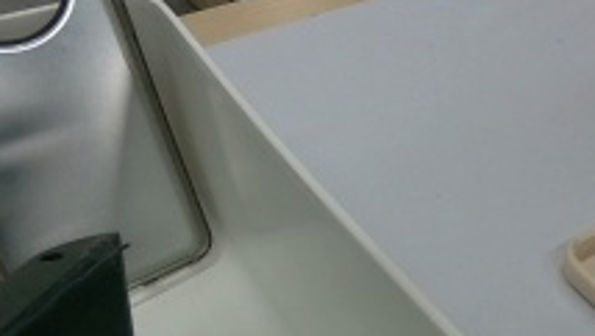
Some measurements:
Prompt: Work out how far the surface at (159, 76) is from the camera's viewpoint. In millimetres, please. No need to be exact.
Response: 267 millimetres

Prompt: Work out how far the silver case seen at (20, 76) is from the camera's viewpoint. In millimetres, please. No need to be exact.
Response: 229 millimetres

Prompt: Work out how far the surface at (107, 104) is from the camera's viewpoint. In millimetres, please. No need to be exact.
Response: 242 millimetres

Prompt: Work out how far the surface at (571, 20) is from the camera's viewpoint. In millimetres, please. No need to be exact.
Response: 443 millimetres

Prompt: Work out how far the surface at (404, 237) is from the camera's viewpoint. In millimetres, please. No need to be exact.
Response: 279 millimetres

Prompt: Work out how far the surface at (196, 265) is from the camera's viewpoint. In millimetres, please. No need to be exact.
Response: 265 millimetres

